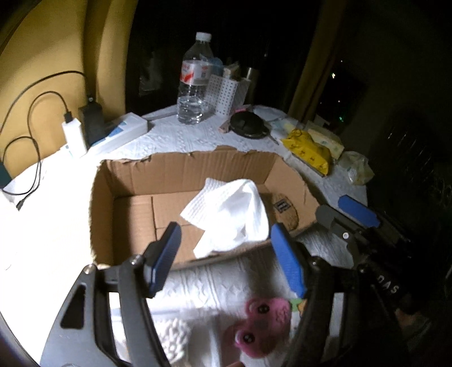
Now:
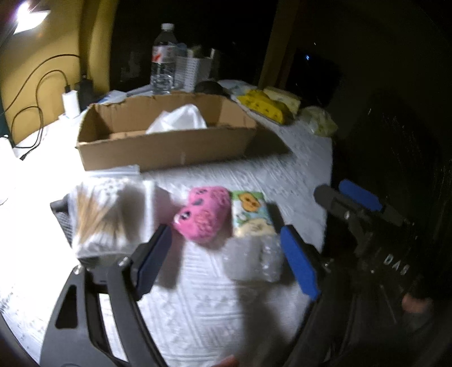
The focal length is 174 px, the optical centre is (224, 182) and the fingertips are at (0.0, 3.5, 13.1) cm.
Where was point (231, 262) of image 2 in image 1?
out of view
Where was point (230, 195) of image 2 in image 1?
[290, 307]
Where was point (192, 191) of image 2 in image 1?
[250, 304]
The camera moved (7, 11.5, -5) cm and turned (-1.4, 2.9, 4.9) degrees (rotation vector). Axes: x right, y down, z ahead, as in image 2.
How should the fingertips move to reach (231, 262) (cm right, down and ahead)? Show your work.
In image 1: out of view, so can't triangulate
Depth ~ 13.4 cm
Right of the camera ~ 0.5 cm
Down from the camera ~ 6.8 cm
Offset = (right, down, depth) - fingertips = (0.5, 6.8, 13.4) - (0.0, 3.5, 13.1) = (0.5, 3.3, 0.3) cm
Would the fingertips close on that exact spot? no
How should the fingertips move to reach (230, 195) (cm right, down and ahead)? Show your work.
In image 1: (290, 307)
Lens distortion: too large to triangulate
Depth ~ 20.5 cm
Right of the camera = (x - centre x) * depth / focal length = (230 - 224) * 20.5 / 174 = 0.7 cm
Down from the camera = (y - centre y) * depth / focal length = (195 - 182) * 20.5 / 174 = 1.5 cm
Offset = (right, down, depth) - fingertips = (0.7, 1.5, 20.5) - (0.0, 3.5, 13.1) = (0.7, -2.0, 7.4) cm
Would the fingertips close on that exact spot? no
